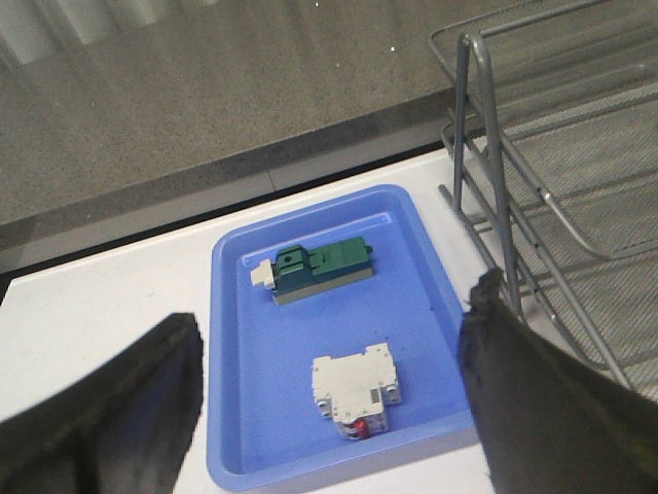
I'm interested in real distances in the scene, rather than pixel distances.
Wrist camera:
What is the direct line distance between the spot at pixel (362, 320) and the spot at pixel (551, 129)?
=> 26.7 centimeters
How far from the spot at pixel (541, 95) is the spot at pixel (168, 277)?
=> 49.8 centimeters
In this picture, how far from the camera is the spot at pixel (168, 277)?
=> 67.3 centimeters
In this picture, how far from the camera is the spot at pixel (551, 129)?
=> 47.3 centimeters
